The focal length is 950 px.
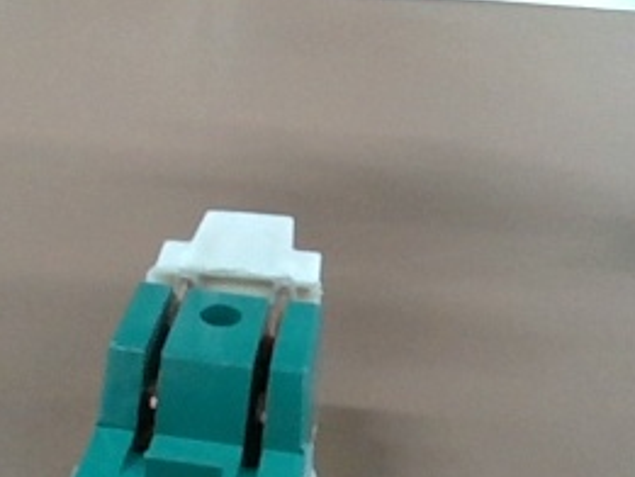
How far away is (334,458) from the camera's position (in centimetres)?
23.2

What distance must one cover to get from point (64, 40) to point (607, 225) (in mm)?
320

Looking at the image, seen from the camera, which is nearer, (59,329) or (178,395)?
(178,395)

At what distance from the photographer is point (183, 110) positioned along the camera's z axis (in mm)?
449

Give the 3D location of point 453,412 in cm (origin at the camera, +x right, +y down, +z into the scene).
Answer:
(3.6, 4.7, 25.4)

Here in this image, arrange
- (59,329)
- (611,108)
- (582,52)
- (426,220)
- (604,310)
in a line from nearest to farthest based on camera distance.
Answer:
(59,329) < (604,310) < (426,220) < (611,108) < (582,52)

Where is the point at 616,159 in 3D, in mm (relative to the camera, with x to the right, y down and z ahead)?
(132, -34, 439)

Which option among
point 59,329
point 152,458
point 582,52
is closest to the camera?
point 152,458

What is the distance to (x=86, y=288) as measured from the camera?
11.60 inches

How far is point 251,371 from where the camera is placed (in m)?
0.18

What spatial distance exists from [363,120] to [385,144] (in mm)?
32

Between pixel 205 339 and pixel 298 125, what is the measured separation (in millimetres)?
267

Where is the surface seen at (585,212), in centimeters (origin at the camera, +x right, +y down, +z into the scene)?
(10.4, -0.9, 38.3)

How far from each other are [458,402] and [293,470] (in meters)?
0.09

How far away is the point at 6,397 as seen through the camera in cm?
24.1

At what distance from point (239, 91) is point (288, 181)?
0.11 metres

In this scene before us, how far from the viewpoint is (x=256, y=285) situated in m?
0.21

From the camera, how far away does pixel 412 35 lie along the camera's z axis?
1.981 feet

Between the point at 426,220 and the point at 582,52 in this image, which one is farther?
the point at 582,52

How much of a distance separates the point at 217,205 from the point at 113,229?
4.4 cm

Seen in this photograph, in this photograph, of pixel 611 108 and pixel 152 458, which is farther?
pixel 611 108

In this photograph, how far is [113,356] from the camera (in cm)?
18.4

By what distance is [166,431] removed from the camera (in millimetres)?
183
